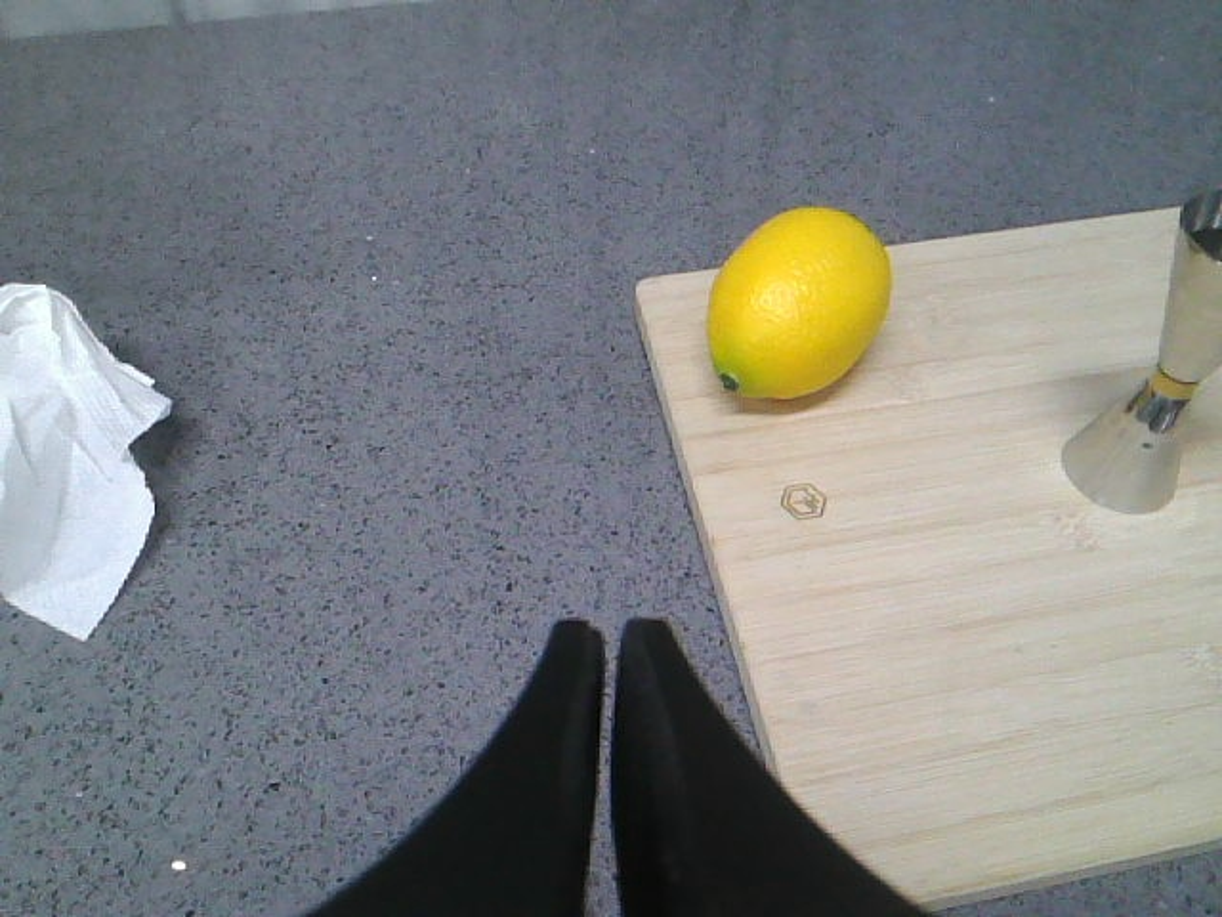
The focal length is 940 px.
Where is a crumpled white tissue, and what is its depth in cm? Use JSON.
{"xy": [67, 459], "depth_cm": 38.3}
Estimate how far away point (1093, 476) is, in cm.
36.4
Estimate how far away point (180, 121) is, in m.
0.571
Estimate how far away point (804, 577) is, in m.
0.343
